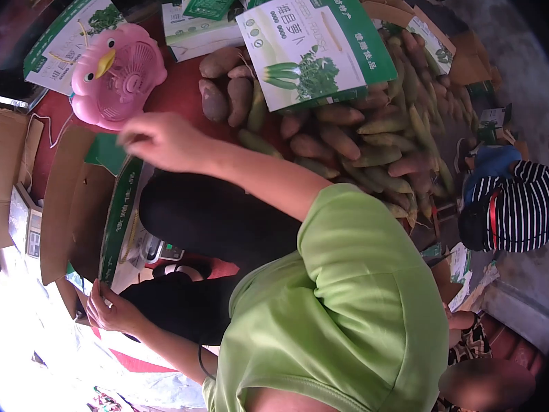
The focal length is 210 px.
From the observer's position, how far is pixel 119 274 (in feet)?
1.152

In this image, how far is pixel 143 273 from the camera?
0.696m

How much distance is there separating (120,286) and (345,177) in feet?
2.537

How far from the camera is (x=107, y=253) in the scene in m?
0.267

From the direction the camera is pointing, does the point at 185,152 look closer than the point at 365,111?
Yes

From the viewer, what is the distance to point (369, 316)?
134 mm

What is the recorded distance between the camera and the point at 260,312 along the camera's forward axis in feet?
0.758

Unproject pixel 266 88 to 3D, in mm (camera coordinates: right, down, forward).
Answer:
(-17, -306, 490)

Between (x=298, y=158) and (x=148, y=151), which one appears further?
(x=298, y=158)

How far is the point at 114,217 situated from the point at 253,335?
27.3 centimetres

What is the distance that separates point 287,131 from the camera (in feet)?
2.163

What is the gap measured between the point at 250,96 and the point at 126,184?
501 millimetres

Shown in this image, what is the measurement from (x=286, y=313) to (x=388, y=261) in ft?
0.382

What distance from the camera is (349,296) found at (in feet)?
0.524

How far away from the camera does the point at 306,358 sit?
14.8cm

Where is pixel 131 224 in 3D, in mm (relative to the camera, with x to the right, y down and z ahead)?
(-278, 37, 343)

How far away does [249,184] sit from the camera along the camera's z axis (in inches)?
10.69

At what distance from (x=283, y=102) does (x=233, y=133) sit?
0.238 m

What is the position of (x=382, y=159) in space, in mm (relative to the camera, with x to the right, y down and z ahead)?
(347, -146, 600)

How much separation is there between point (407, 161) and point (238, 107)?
572 millimetres
